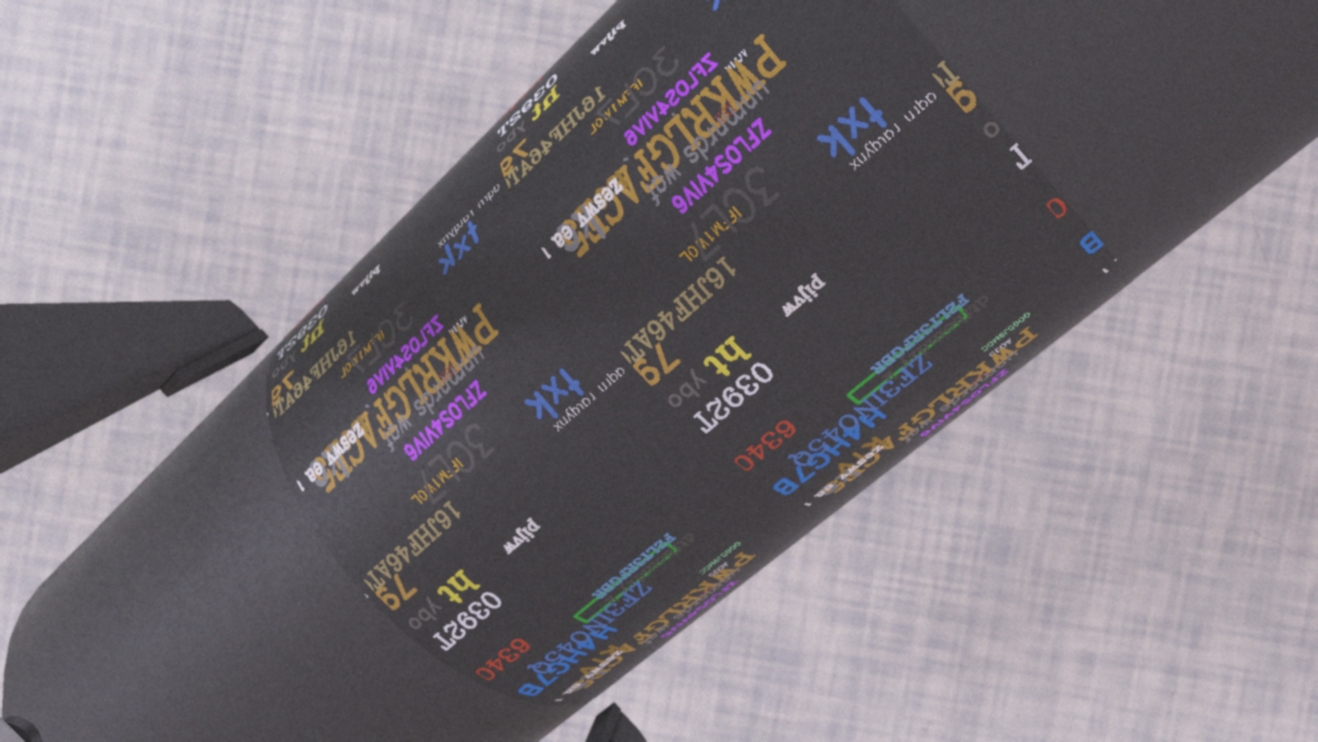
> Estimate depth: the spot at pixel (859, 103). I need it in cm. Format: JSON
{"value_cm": 16.1}
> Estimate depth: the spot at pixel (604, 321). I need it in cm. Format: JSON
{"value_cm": 17.5}
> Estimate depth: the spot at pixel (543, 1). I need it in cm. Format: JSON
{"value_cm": 40.5}
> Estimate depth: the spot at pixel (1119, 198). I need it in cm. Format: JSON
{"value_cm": 16.6}
